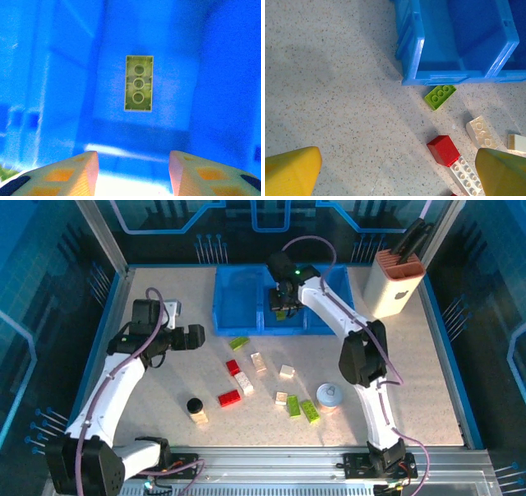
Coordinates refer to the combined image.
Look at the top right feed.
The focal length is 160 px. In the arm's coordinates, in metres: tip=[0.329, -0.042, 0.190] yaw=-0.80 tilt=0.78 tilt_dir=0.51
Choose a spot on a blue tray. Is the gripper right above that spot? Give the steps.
Blue tray: pixel (448, 77)
Spot straight below the gripper: (371, 146)
Gap right in the picture: about 0.119 m
Gap up in the picture: about 0.113 m
Picture right, in the arm's axes = (cos(yaw), sin(yaw)) = (cos(-0.80), sin(-0.80)) = (0.697, -0.717)
Picture up, in the arm's axes = (-sin(yaw), cos(yaw)) = (0.717, 0.697)
Move = gap right * picture right + gap up * picture up = 0.119 * (0.697, -0.717) + 0.113 * (0.717, 0.697) = (0.164, -0.007) m
Goal = tip + move = (0.329, -0.042) + (0.164, -0.007) = (0.493, -0.049) m
Distance to move = sqrt(0.164^2 + (-0.007)^2) = 0.164 m
Lined up (within 0.02 m)? 0.164 >= 0.02, so no
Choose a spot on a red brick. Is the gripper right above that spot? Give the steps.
Red brick: pixel (443, 150)
Spot straight below the gripper: (371, 146)
Gap right in the picture: about 0.113 m
Gap up in the picture: about -0.004 m
Picture right, in the arm's axes = (cos(yaw), sin(yaw)) = (cos(-0.80), sin(-0.80)) = (0.697, -0.717)
Picture up, in the arm's axes = (-sin(yaw), cos(yaw)) = (0.717, 0.697)
Move = gap right * picture right + gap up * picture up = 0.113 * (0.697, -0.717) + (-0.004) * (0.717, 0.697) = (0.076, -0.084) m
Goal = tip + move = (0.329, -0.042) + (0.076, -0.084) = (0.405, -0.126) m
Distance to move = sqrt(0.076^2 + (-0.084)^2) = 0.113 m
Lined up (within 0.02 m)? 0.113 >= 0.02, so no
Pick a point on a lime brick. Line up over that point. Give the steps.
Lime brick: pixel (440, 96)
Spot straight below the gripper: (371, 146)
Gap right in the picture: about 0.125 m
Gap up in the picture: about 0.092 m
Picture right, in the arm's axes = (cos(yaw), sin(yaw)) = (cos(-0.80), sin(-0.80)) = (0.697, -0.717)
Picture up, in the arm's axes = (-sin(yaw), cos(yaw)) = (0.717, 0.697)
Move = gap right * picture right + gap up * picture up = 0.125 * (0.697, -0.717) + 0.092 * (0.717, 0.697) = (0.153, -0.026) m
Goal = tip + move = (0.329, -0.042) + (0.153, -0.026) = (0.482, -0.068) m
Distance to move = sqrt(0.153^2 + (-0.026)^2) = 0.155 m
Lined up already (within 0.02 m)? 0.155 >= 0.02, so no
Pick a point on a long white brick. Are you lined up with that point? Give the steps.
Long white brick: pixel (465, 176)
Spot straight below the gripper: (371, 146)
Gap right in the picture: about 0.155 m
Gap up in the picture: about -0.047 m
Picture right, in the arm's axes = (cos(yaw), sin(yaw)) = (cos(-0.80), sin(-0.80)) = (0.697, -0.717)
Picture up, in the arm's axes = (-sin(yaw), cos(yaw)) = (0.717, 0.697)
Move = gap right * picture right + gap up * picture up = 0.155 * (0.697, -0.717) + (-0.047) * (0.717, 0.697) = (0.074, -0.144) m
Goal = tip + move = (0.329, -0.042) + (0.074, -0.144) = (0.403, -0.186) m
Distance to move = sqrt(0.074^2 + (-0.144)^2) = 0.162 m
Lined up (within 0.02 m)? 0.162 >= 0.02, so no
